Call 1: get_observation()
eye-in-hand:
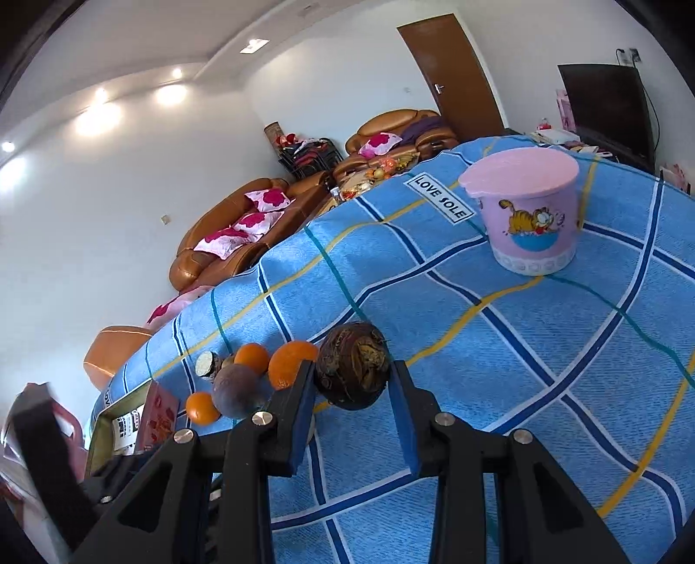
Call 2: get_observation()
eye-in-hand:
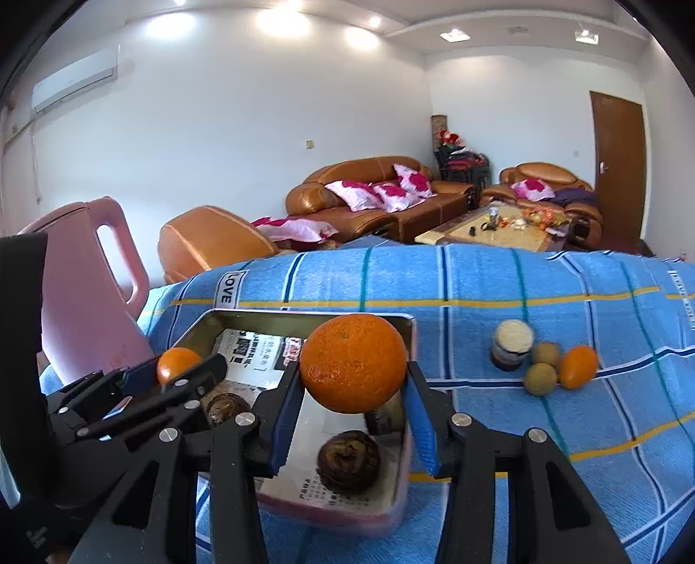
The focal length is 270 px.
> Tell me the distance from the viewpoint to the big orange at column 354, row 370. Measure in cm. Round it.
10 cm
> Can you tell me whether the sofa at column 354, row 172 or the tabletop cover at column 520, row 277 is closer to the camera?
the tabletop cover
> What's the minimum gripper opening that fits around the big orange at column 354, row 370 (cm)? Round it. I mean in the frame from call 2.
4 cm
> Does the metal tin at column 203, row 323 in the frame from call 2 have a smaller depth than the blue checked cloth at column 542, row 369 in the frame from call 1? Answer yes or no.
no
